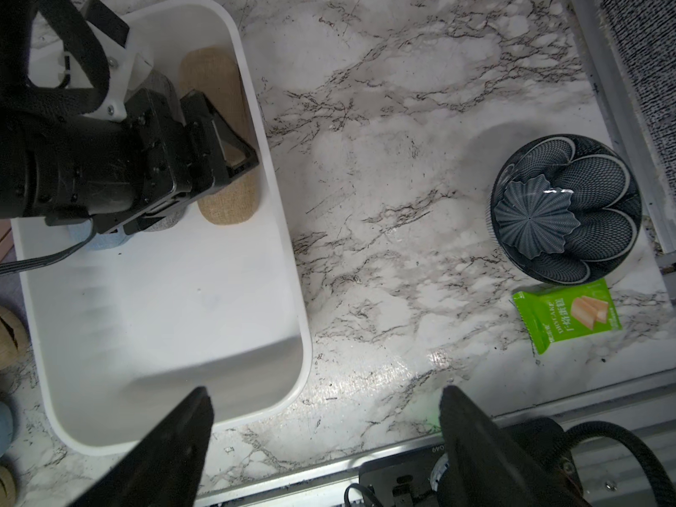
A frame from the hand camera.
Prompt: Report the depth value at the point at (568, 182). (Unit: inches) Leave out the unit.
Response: 10.7

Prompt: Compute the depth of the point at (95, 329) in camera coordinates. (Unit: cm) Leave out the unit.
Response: 29.6

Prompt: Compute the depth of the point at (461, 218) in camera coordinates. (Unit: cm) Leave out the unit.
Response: 30.3

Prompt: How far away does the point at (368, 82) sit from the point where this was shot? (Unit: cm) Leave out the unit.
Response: 31.2

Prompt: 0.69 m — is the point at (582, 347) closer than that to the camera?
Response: Yep

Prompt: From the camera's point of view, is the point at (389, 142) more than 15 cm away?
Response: Yep

